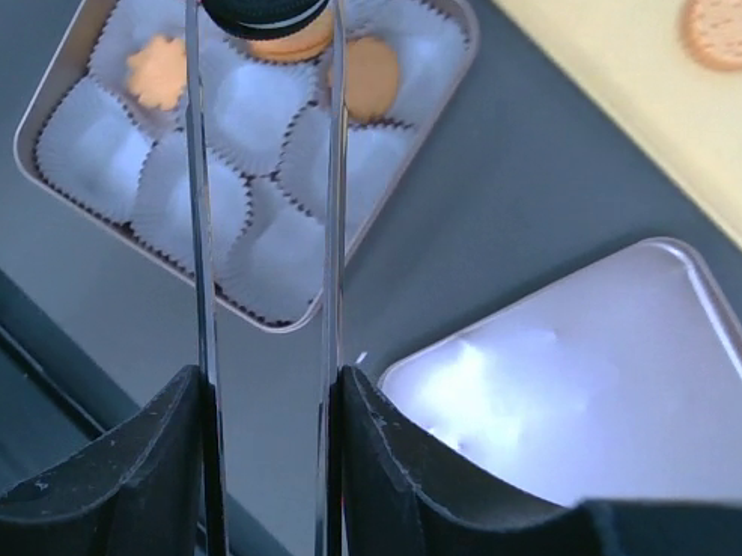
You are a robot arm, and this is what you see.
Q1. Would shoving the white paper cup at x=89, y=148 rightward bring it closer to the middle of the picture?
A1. Yes.

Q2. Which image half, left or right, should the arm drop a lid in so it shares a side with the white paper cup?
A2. Left.

